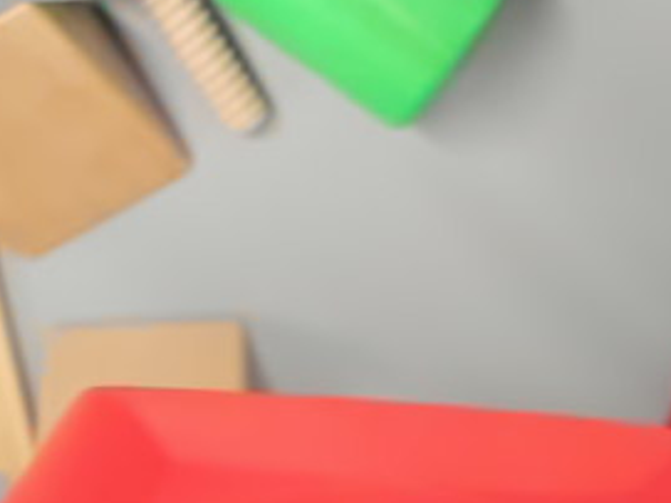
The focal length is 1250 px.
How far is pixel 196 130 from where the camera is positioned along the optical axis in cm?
28.1

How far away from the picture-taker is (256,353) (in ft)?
0.96

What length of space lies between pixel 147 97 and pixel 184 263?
38 mm

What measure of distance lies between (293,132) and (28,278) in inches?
2.73

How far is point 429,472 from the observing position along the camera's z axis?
9.9 cm

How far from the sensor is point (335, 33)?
23.5 centimetres

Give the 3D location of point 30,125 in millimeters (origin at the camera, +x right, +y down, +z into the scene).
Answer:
(-61, -25, 260)

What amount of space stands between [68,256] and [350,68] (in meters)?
0.09

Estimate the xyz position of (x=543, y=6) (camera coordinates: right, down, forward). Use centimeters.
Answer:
(4.5, -5.3, 27.1)

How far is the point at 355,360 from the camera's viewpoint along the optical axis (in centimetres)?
29.3

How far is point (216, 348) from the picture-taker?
28.6 centimetres

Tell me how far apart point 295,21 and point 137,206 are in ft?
0.23

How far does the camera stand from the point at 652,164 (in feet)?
0.91

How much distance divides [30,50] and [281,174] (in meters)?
0.06

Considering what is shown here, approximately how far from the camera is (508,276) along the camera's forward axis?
0.939 ft

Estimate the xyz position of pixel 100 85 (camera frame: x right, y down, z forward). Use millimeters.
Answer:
(-46, -33, 257)

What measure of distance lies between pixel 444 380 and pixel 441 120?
61mm

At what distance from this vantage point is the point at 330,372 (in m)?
0.29
